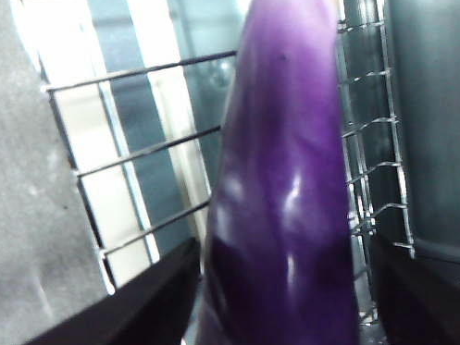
Q1. Find an eggplant. Give the pixel, then the depth in centimetres.
A1. (281,207), 11.3 cm

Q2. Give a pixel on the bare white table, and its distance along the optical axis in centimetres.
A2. Not in this picture.

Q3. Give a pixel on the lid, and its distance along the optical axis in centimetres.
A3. No lid in this image.

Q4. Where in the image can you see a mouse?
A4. Not in view.

